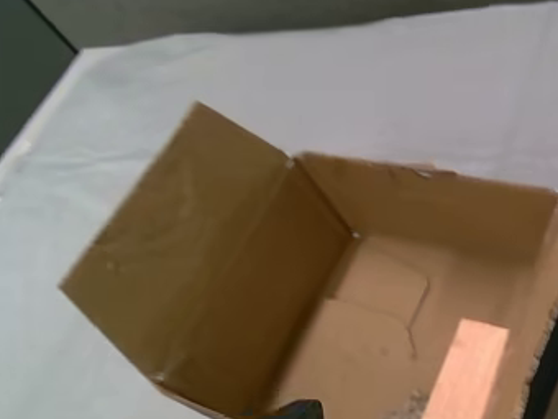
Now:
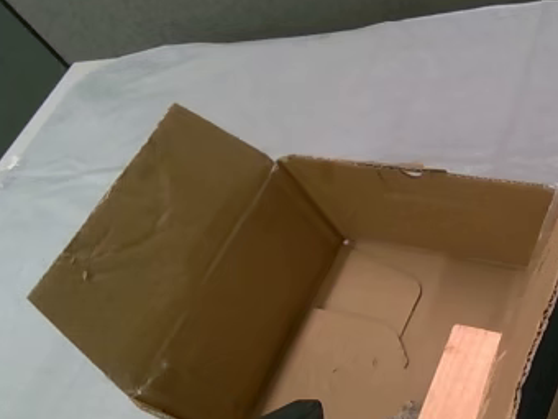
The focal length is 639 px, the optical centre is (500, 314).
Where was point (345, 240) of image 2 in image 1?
[354, 234]
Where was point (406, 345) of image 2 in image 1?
[414, 337]
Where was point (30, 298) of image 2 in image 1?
[60, 286]
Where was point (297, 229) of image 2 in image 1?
[310, 223]
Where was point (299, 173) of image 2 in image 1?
[313, 170]
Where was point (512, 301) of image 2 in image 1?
[518, 299]
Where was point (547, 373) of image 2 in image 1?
[549, 367]
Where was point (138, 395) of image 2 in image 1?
[159, 380]
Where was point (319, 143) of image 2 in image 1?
[328, 138]
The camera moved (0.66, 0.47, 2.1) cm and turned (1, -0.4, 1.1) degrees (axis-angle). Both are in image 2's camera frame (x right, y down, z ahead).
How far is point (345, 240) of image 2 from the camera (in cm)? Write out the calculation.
Same point in image 1: (354, 234)
Lens distortion: small
Without the rotation = (354, 234) rotated by (-1, 0.4, -1.1) degrees = (358, 248)
Parallax in x = 358 - 345 = 13 px
Pixels from centre = 358 - 500 = -142 px
Depth = (focal length * move right - pixels from centre * move ahead) / parallax = (639 * 0.66 - (-142) * 2.1) / 13 = (421.74 - (-298.2)) / 13 = 719.94 / 13 = 55.4 cm
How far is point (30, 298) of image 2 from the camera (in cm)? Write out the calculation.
Same point in image 1: (60, 286)
Lens distortion: too large to triangulate
Estimated depth ≈ 35.3 cm
